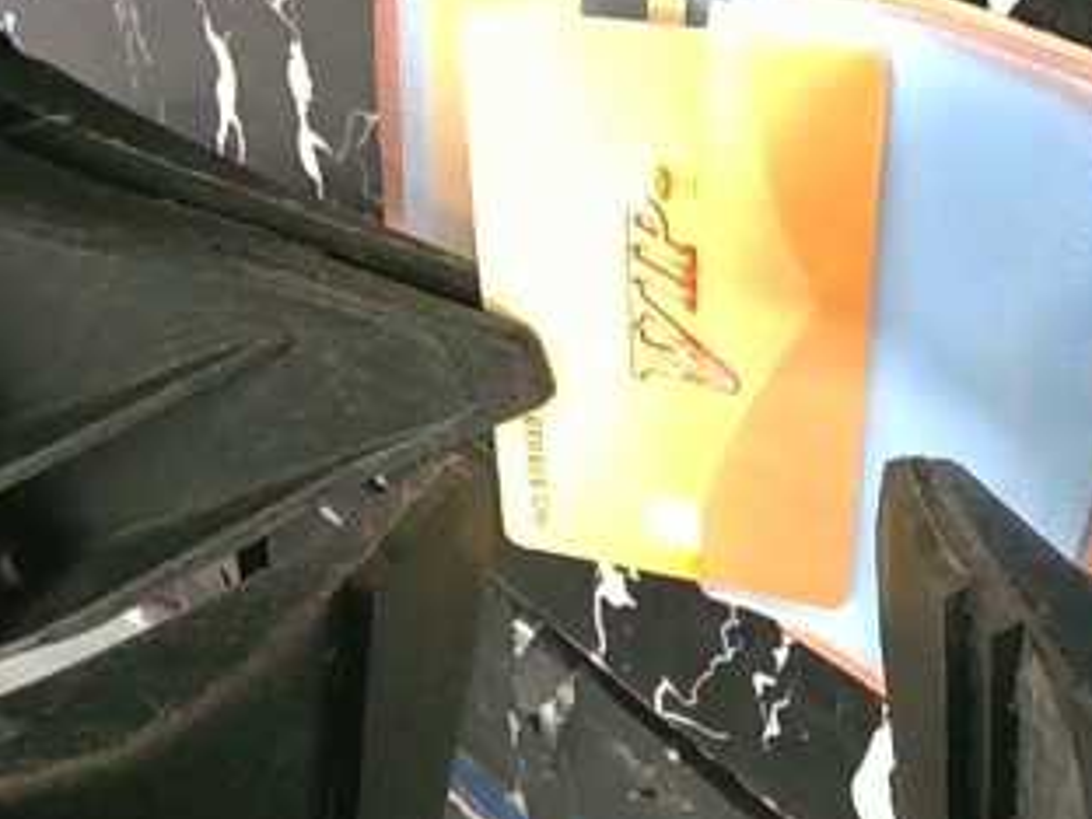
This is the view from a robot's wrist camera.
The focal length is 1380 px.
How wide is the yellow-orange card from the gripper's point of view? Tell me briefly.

roughly 2.1 in

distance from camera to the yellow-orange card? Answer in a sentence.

The yellow-orange card sits about 6.8 in away.

